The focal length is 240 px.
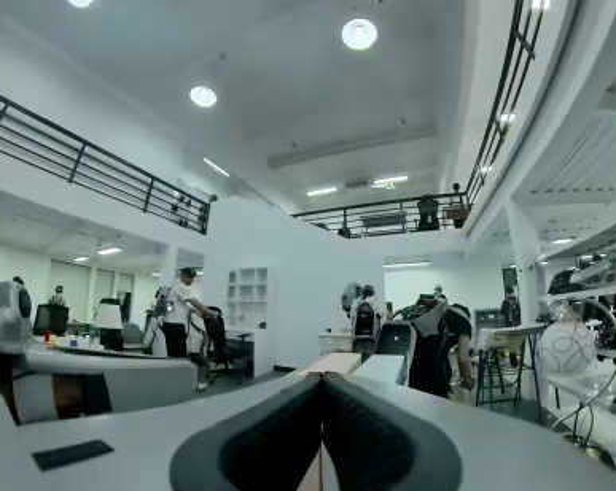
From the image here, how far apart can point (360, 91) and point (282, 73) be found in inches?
71.10

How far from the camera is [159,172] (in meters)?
4.730

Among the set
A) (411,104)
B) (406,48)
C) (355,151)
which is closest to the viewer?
(406,48)

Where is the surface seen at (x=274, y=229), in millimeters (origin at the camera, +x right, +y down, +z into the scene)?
(-648, -309, 4611)

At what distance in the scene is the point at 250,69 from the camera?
14.460ft

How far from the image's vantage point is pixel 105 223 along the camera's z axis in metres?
3.371

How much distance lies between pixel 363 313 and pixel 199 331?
296.1 centimetres

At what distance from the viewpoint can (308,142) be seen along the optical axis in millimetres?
6740

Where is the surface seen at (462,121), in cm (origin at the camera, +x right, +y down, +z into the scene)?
(338.5, -281.3, 440.5)

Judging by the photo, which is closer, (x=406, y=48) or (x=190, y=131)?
(x=406, y=48)

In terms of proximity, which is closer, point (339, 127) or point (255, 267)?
point (255, 267)

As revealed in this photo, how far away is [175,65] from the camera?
406.4 cm

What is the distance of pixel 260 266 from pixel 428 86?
5.391 metres

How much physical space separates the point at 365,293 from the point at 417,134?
212.37 inches

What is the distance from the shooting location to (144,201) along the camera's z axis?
423.0 cm

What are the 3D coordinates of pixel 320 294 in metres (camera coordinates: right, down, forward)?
(0.213, 0.837, 3.982)

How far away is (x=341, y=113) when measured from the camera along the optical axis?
5652 millimetres

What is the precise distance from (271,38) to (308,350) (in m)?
5.747

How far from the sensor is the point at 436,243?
4.755 m

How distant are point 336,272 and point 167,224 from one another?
11.486 feet

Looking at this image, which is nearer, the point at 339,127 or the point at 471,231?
the point at 471,231

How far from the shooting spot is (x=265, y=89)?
4963mm

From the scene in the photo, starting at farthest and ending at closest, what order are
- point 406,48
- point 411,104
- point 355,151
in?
point 355,151, point 411,104, point 406,48
